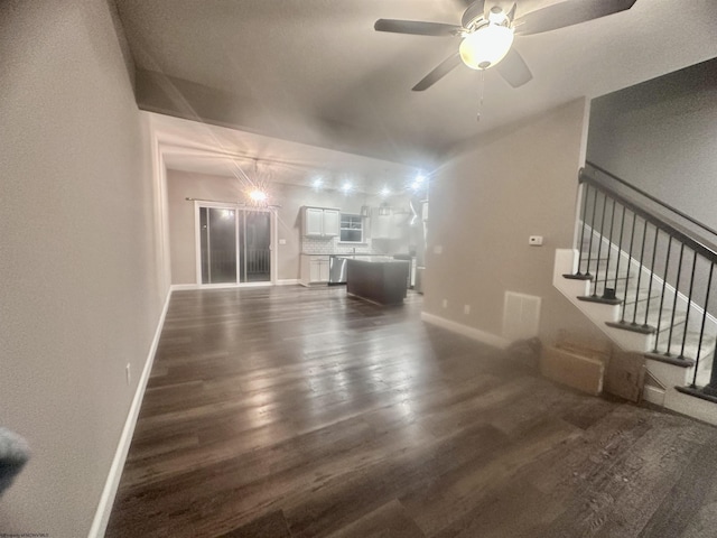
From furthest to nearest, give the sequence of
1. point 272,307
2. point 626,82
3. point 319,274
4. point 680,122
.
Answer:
1. point 319,274
2. point 272,307
3. point 680,122
4. point 626,82

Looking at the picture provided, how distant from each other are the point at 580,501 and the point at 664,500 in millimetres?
420

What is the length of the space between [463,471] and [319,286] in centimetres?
607

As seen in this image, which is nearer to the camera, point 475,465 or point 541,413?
point 475,465

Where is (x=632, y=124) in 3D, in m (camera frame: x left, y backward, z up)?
(-3.13, -3.06, 1.65)

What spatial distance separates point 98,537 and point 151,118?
3.84m

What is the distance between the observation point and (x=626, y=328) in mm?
2207

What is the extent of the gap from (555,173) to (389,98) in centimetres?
180

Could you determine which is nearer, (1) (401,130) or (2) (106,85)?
(2) (106,85)

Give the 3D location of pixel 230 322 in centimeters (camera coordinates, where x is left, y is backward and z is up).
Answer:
(185, -386, -77)

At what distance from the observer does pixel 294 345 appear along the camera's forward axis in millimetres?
3043

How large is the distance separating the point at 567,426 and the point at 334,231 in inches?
263

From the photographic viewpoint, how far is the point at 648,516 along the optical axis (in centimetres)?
120

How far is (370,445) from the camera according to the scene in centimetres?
158

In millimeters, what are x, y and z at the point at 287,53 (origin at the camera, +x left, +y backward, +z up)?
(538, -2027, 1632)

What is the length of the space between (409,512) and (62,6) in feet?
7.65

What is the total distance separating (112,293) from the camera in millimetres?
1395

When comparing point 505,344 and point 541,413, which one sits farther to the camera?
point 505,344

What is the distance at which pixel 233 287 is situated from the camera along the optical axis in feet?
22.0

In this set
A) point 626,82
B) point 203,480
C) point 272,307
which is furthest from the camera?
point 272,307

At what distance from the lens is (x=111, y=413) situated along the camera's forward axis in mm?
1283

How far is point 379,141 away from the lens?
11.1 ft

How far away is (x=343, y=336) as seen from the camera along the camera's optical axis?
11.1ft
